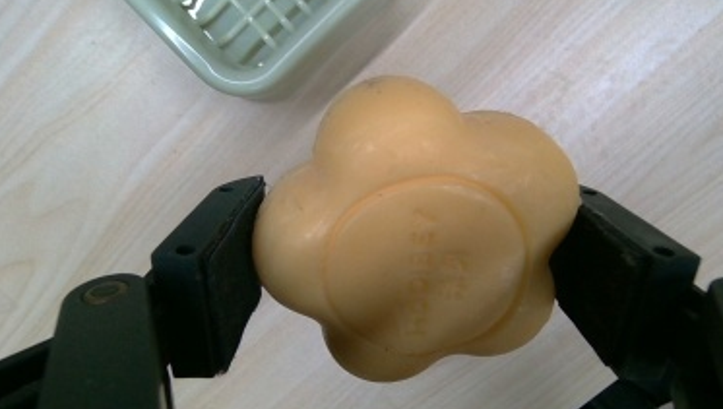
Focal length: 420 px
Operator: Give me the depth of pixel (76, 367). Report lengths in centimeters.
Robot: 5.6
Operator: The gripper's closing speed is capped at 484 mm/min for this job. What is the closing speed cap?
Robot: 484 mm/min
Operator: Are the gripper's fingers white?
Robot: No, they're black.
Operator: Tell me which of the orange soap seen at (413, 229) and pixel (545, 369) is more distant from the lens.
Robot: pixel (545, 369)
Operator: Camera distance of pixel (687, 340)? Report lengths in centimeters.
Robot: 6.8
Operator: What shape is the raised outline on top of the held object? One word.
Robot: Circle
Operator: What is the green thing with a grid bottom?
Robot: It looks like a small plastic basket or tray.
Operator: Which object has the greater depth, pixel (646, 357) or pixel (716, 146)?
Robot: pixel (716, 146)
